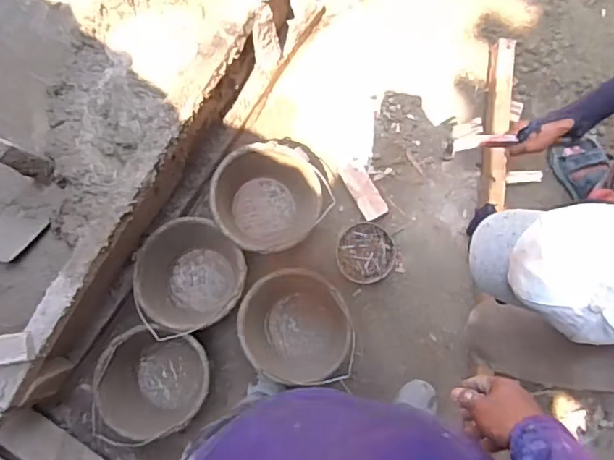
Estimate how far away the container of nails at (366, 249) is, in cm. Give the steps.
Edges: (366, 221), (366, 284)
Physical size ≈ 15.2 cm
Size in the image = 284 - 221 = 63 px
Focal length ≈ 560 px
Distance from the camera = focal length · physical size / size in the image = 560 · 15.2 / 63 = 135.1 cm
